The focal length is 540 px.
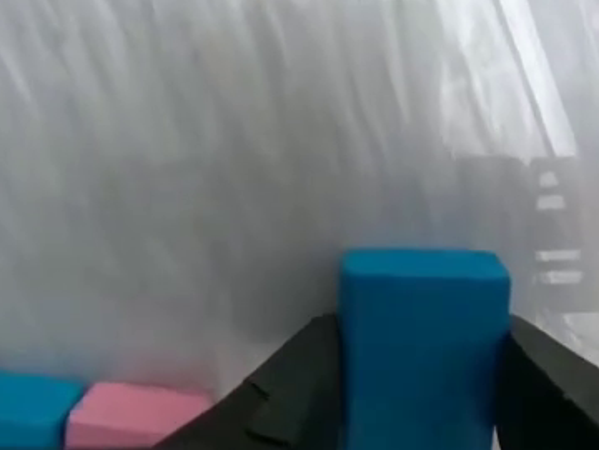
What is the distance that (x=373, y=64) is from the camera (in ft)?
0.312

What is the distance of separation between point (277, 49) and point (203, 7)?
0.045ft

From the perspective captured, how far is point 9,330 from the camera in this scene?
0.113m

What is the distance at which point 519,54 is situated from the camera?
9.2 cm

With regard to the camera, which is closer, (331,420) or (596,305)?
(331,420)

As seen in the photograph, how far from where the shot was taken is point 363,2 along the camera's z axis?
3.65 inches

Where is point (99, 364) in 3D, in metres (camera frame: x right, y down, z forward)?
(-0.040, 0.028, 0.113)

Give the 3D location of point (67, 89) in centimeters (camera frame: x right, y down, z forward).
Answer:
(-4.0, -2.4, 10.1)

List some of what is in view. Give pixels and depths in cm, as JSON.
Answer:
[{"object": "blue block", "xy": [423, 344], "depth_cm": 8.4}]

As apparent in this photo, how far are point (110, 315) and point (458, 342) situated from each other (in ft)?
0.221

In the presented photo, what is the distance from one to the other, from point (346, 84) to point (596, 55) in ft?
0.147

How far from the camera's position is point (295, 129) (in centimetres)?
9.9

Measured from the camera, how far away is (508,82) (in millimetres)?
94

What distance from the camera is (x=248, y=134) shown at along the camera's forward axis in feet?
0.328

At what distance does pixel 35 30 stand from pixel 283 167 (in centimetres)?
4.7

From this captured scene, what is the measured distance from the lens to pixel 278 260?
105 mm

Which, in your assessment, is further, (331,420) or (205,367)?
(205,367)
